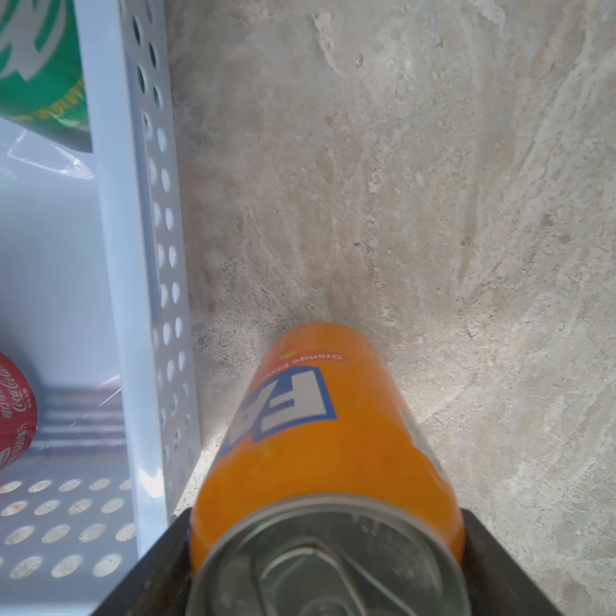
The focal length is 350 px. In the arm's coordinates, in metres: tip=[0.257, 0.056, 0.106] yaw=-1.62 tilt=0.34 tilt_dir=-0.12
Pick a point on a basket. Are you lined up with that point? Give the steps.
Basket: pixel (133, 266)
Going straight down, the gripper lands at: (322, 401)
Gap right in the picture ≈ -0.053 m
Gap up in the picture ≈ 0.065 m
Picture right, in the arm's axes = (cos(yaw), sin(yaw)) = (cos(-1.62), sin(-1.62)) = (-0.049, -0.999)
Picture up, in the arm's axes = (-sin(yaw), cos(yaw)) = (0.999, -0.049)
Move = gap right × picture right + gap up × picture up = -0.053 × (-0.049, -0.999) + 0.065 × (0.999, -0.049) = (0.068, 0.050) m
Goal = tip + move = (0.257, 0.056) + (0.068, 0.050) = (0.325, 0.106) m
Distance to move = √(0.068² + 0.050²) = 0.084 m
Lined up (within 0.02 m)? 0.084 ≥ 0.02, so no
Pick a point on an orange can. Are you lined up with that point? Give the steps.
Orange can: pixel (326, 427)
Going straight down, the gripper lands at: (322, 401)
Gap right in the picture ≈ 0.000 m
Gap up in the picture ≈ 0.028 m (measured parallel to the ground, though from here the point appears below the landing spot)
Picture right, in the arm's axes = (cos(yaw), sin(yaw)) = (cos(-1.62), sin(-1.62)) = (-0.049, -0.999)
Picture up, in the arm's axes = (-sin(yaw), cos(yaw)) = (0.999, -0.049)
Move = gap right × picture right + gap up × picture up = 0.000 × (-0.049, -0.999) + 0.028 × (0.999, -0.049) = (0.028, -0.001) m
Goal = tip + move = (0.257, 0.056) + (0.028, -0.001) = (0.285, 0.055) m
Distance to move = √(0.028² + (-0.001)²) = 0.028 m
Lined up (within 0.02 m)? 0.028 ≥ 0.02, so no
